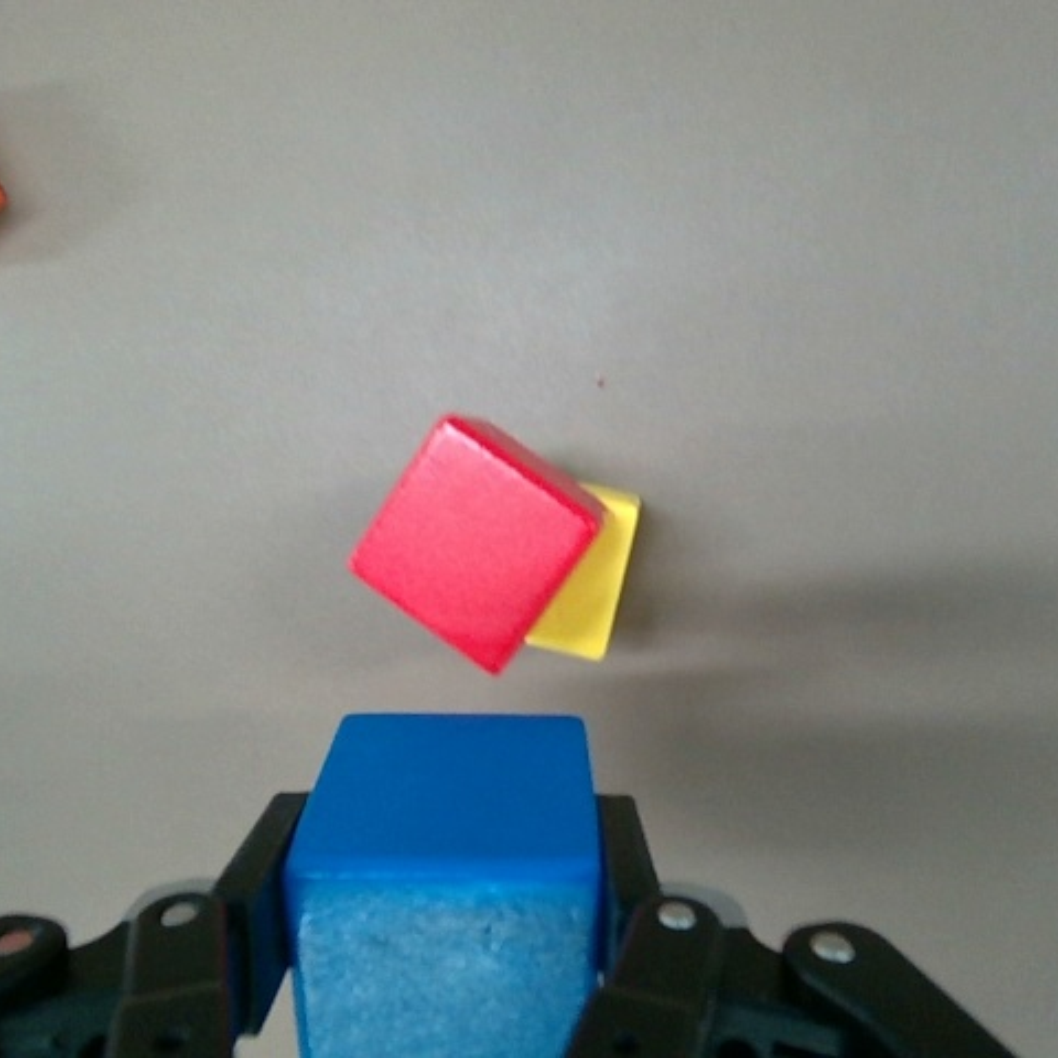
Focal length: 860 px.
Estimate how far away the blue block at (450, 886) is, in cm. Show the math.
Physical span ≈ 4.6 cm
Opposite edges: (287, 886), (600, 886)
Span in pixels = 600 − 287 = 313 px
Depth = focal length × physical span ÷ span in pixels = 860 × 4.6 ÷ 313 = 12.6 cm
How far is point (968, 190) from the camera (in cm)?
27.6
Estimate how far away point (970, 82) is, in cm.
27.3
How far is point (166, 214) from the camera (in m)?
0.321
